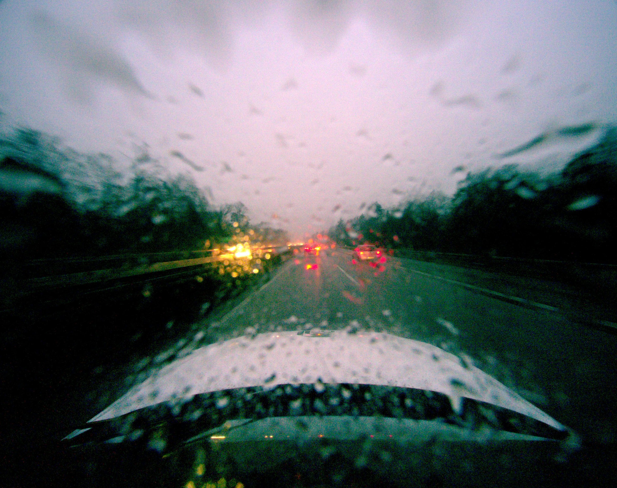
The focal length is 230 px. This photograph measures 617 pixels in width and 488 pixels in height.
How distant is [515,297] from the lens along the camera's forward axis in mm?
6281

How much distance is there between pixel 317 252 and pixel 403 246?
30.1 ft

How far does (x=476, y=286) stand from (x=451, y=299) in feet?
8.83

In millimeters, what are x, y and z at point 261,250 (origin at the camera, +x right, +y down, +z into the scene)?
(-4002, 632, 18083)

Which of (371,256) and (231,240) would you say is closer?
(371,256)

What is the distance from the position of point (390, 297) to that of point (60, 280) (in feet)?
22.5

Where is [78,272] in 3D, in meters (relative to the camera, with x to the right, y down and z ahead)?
(-3.94, 0.50, 3.88)

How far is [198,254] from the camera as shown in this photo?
25.6ft

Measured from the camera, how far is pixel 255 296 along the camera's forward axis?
6927 millimetres

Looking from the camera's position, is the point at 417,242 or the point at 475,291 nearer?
the point at 475,291

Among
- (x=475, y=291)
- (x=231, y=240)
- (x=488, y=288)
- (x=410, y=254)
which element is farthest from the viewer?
(x=231, y=240)

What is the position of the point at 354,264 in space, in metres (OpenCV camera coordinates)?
(3.00, 1.52, 16.45)

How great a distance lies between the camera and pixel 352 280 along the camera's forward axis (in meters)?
9.64

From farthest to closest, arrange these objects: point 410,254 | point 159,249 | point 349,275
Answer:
point 159,249, point 410,254, point 349,275

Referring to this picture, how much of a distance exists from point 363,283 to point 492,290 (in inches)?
368

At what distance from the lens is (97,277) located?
451 centimetres

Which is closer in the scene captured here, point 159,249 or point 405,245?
point 405,245

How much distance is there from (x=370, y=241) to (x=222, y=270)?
1048cm

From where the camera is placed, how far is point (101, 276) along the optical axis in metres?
4.58

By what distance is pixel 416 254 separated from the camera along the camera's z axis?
77.1ft

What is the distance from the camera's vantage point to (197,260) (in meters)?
8.03

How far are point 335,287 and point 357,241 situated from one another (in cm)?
882

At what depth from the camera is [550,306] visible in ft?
17.6
